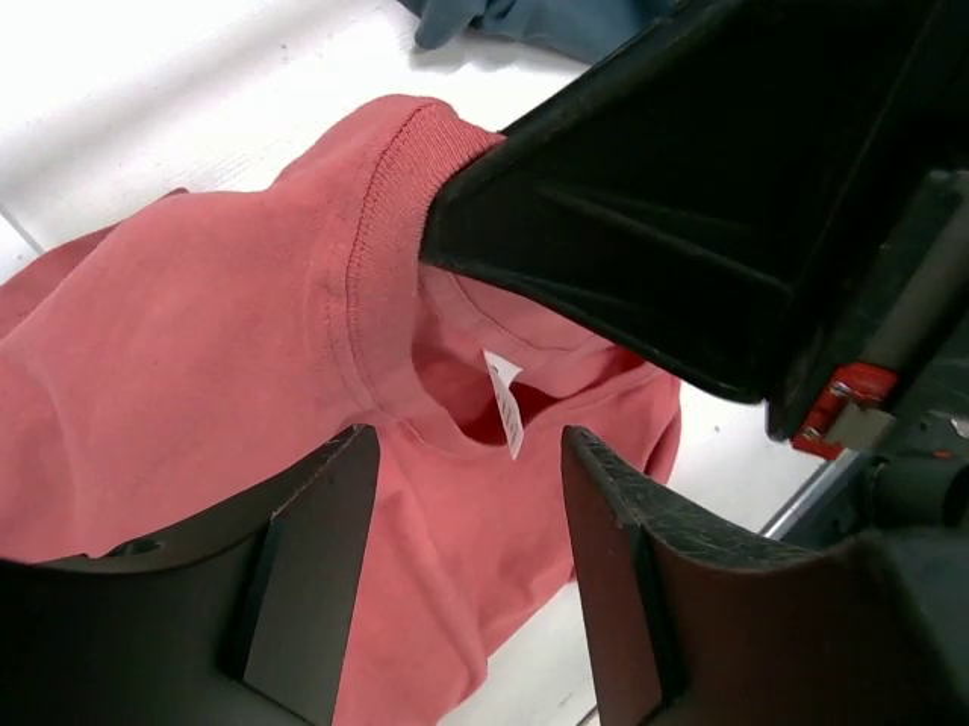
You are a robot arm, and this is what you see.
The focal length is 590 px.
Operator: Are the gripper and the small white label at x=503, y=371 aligned to within 1 cm? (Y/N)
Robot: N
Operator: What direction, left or right, puts the gripper in line with the blue garment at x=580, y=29?
Robot: right
Operator: the depth at the blue garment?
Robot: 33.9 cm
Operator: What is the forward (approach-axis) distance from the jaw tips to the small white label at x=503, y=371?
Robot: 4.0 cm
